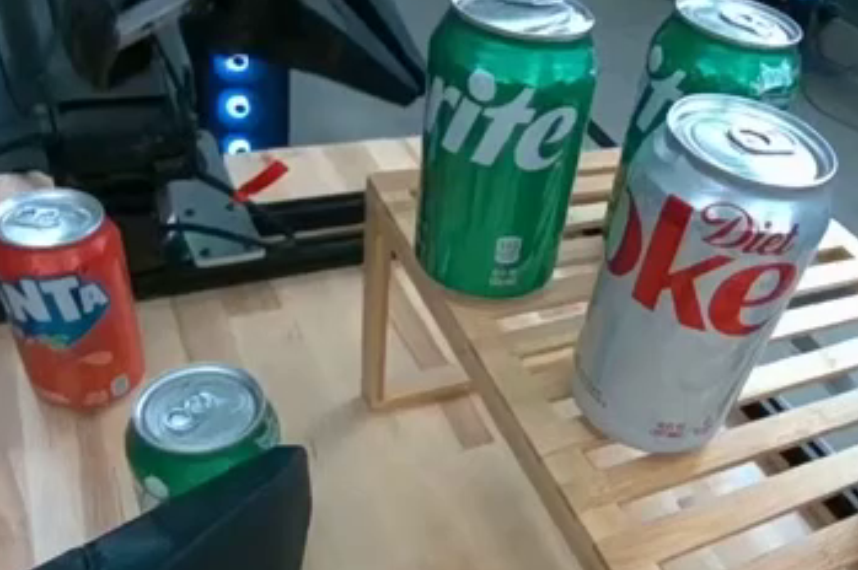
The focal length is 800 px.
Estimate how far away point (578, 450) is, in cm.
30.5
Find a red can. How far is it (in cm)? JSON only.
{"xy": [55, 239], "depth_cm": 41.3}
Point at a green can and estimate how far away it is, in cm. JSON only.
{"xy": [512, 62], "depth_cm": 27.5}
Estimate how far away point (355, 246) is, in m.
0.629
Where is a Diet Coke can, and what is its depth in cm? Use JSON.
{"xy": [716, 234], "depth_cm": 23.4}
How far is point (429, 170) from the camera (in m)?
0.324
